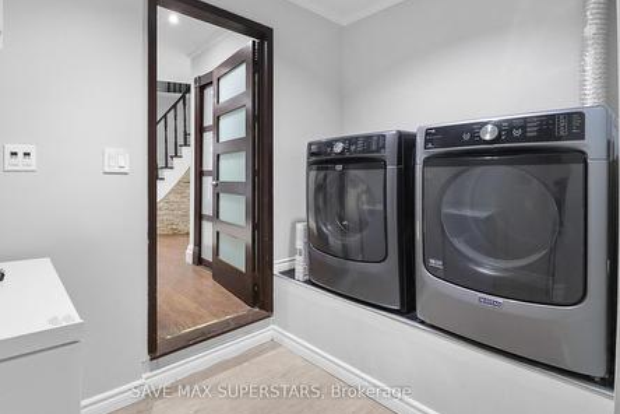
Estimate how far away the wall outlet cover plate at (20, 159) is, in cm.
139.8
